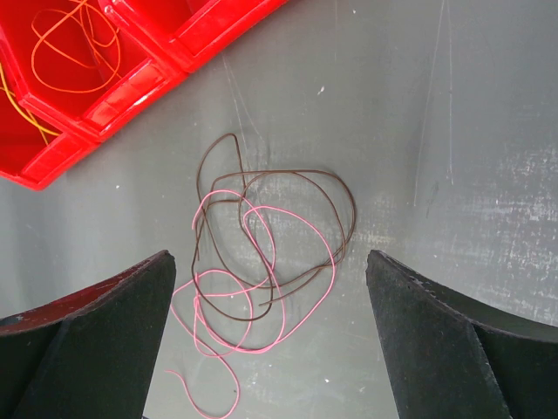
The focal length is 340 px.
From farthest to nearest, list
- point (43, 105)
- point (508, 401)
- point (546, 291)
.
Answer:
point (43, 105) > point (546, 291) > point (508, 401)

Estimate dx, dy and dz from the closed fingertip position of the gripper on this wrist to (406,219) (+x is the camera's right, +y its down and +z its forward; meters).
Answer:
(0.094, -0.015, 0.092)

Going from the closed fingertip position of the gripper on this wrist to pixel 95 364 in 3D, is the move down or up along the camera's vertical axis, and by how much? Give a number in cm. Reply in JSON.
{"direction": "down", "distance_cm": 1.7}

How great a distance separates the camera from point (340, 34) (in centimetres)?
23.7

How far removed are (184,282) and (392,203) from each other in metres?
0.218

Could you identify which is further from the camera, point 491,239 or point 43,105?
point 43,105

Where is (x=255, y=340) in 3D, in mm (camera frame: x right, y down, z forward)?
(-23, 120, 320)

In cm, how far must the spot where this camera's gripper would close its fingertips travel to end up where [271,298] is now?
15.2

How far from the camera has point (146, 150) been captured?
33.2 centimetres

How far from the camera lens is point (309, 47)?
0.812 ft

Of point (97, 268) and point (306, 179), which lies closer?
point (306, 179)

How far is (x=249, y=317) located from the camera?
318 mm

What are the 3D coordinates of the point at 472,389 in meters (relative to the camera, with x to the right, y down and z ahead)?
(0.040, 0.037, 0.070)

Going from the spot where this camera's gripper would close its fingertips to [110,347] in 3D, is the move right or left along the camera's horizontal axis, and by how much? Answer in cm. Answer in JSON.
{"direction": "left", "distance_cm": 4.1}

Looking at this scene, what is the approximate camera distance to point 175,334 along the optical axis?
0.365 m

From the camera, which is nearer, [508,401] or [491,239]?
[508,401]

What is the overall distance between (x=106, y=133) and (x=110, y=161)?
5.4cm

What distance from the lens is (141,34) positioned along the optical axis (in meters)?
0.230

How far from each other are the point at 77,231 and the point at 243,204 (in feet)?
0.782

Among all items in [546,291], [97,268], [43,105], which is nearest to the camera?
[546,291]

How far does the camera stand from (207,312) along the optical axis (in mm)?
339

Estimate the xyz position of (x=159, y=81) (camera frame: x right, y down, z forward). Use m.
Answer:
(-0.095, -0.103, 0.269)

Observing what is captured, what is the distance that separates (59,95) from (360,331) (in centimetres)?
31.5

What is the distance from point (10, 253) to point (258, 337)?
0.404 metres

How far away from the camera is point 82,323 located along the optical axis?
0.250 ft

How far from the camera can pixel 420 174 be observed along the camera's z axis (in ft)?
0.760

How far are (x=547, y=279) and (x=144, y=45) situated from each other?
30.9 cm
